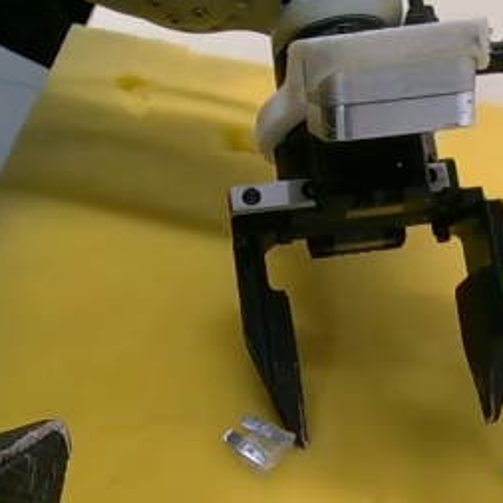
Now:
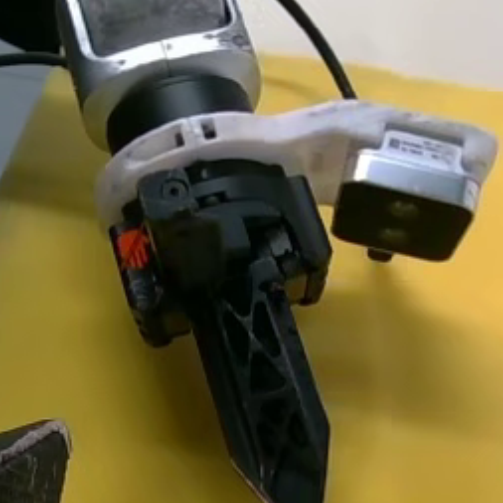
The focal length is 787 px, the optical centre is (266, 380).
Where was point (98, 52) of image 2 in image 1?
moved
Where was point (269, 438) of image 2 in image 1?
moved
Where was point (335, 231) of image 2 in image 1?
moved
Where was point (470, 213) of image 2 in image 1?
moved
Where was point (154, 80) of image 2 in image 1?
moved
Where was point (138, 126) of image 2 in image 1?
moved
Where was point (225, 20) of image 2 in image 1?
moved
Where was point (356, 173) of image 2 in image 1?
moved
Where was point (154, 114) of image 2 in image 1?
moved
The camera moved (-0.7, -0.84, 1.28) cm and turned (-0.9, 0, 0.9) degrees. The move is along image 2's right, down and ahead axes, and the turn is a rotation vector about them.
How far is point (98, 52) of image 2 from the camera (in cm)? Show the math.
In image 1: it moved, so can't triangulate
Depth by eye ≈ 23.3 cm
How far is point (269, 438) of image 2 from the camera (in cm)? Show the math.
In image 1: it moved, so can't triangulate
Depth by eye ≈ 21.1 cm
